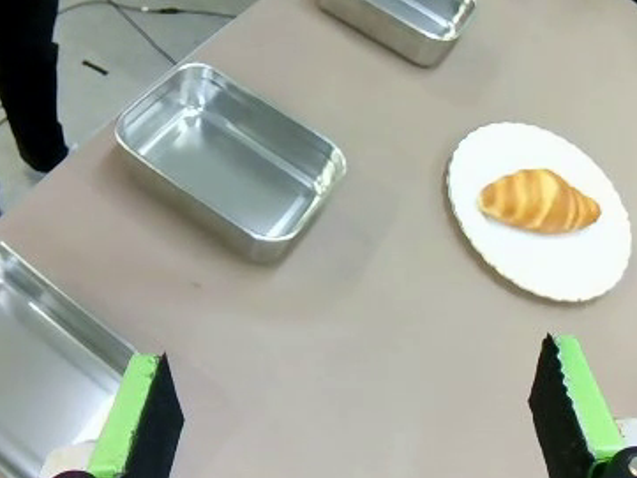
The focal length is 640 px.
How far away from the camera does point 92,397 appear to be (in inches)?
17.91

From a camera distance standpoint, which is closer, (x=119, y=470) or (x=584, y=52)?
(x=119, y=470)

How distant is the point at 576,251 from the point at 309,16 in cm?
41.0

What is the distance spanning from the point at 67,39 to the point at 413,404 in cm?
169.8

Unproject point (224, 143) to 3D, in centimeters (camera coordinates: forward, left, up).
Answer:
(59.4, 8.8, 8.9)

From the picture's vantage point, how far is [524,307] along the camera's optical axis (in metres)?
0.594

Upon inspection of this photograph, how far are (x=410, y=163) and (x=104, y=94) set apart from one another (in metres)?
1.317

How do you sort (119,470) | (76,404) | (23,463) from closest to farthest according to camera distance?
(119,470), (23,463), (76,404)

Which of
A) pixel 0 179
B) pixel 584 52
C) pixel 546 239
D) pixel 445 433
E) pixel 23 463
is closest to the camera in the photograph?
pixel 23 463

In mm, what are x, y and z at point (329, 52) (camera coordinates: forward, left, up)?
(712, -13, 214)

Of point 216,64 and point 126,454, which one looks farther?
point 216,64

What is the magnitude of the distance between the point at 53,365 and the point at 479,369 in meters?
0.356

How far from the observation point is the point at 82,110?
1.673m

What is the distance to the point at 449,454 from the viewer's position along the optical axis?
501 mm

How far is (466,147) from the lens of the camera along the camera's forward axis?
26.26 inches

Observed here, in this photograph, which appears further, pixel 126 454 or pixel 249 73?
pixel 249 73

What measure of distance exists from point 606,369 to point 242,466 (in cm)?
36.3

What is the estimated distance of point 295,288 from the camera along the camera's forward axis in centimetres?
54.6

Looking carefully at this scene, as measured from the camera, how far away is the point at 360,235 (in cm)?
59.2

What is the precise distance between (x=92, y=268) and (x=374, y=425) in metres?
0.262

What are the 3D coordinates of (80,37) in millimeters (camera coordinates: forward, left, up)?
(1802, 731, 609)

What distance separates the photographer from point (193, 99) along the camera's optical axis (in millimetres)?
584

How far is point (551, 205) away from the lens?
61.5 cm
